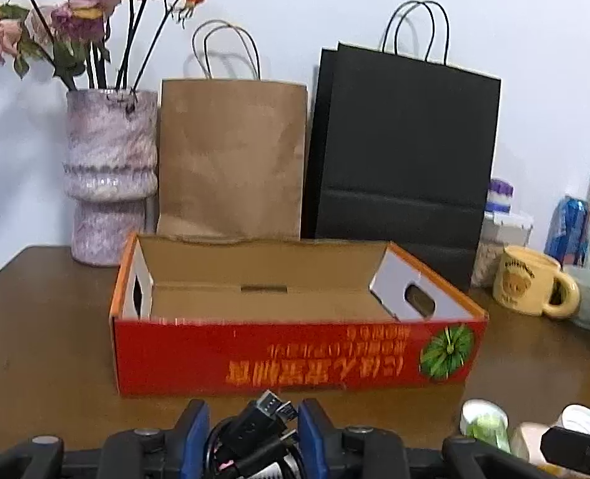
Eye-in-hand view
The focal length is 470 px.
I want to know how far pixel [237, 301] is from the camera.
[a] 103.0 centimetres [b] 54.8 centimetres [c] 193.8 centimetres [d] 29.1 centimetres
b

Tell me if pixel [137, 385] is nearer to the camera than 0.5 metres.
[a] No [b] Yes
b

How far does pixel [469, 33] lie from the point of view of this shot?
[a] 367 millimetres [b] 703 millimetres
b

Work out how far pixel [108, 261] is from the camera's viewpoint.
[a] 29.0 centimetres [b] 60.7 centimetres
b

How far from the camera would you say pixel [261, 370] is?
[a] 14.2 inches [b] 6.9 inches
a

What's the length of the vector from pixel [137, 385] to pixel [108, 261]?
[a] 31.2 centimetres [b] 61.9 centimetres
a

